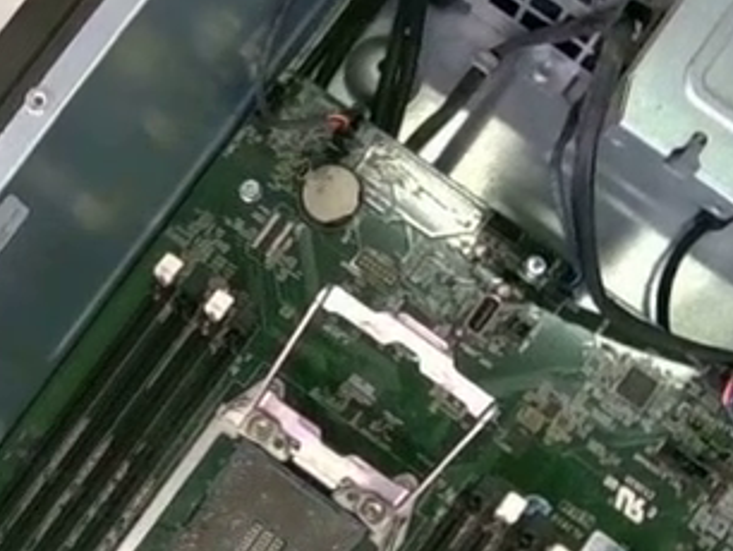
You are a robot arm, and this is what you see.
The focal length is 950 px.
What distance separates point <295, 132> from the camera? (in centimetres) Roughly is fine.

around 34 cm

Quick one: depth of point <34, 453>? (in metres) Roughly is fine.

around 0.30 m

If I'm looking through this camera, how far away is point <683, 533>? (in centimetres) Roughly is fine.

around 32 cm

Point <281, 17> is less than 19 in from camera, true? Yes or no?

yes

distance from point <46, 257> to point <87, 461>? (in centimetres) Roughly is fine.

around 9 cm

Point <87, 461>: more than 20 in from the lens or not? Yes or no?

no

